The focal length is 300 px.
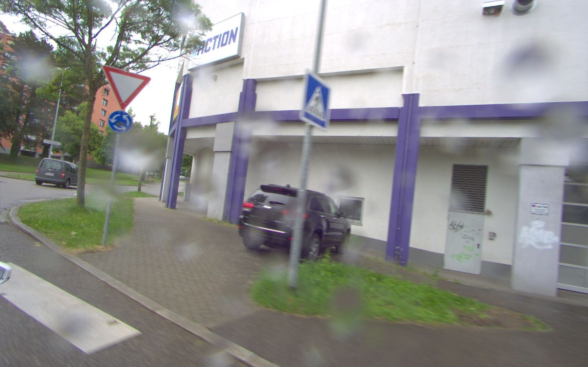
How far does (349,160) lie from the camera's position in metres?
13.3

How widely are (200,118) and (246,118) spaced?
3202 mm

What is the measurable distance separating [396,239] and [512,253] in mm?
4230

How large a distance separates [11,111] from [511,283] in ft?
189

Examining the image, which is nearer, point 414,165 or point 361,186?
point 414,165

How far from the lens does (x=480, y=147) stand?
1119 centimetres

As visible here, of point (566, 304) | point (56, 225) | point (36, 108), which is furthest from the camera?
point (36, 108)

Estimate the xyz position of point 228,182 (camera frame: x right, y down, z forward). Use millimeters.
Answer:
(-2988, -395, 13521)

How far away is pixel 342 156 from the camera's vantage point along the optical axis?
13.5m

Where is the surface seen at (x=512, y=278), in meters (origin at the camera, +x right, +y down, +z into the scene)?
(7.49, 2.88, 10.43)

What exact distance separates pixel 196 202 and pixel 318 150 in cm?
1016

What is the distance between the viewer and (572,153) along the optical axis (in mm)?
10031

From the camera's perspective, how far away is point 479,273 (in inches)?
427

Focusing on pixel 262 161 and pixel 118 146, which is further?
pixel 118 146

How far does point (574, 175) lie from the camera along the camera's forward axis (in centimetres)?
1416

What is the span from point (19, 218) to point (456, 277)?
12.4 meters

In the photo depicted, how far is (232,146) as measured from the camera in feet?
44.4

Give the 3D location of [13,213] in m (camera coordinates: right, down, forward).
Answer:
(-7.37, 0.54, 7.91)

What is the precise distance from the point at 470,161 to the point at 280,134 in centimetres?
746

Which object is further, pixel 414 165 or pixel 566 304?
pixel 414 165

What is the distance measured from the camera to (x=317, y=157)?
13.9m

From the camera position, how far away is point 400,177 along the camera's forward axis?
1018cm

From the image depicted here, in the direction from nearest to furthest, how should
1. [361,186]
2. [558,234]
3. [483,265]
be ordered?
[558,234]
[483,265]
[361,186]
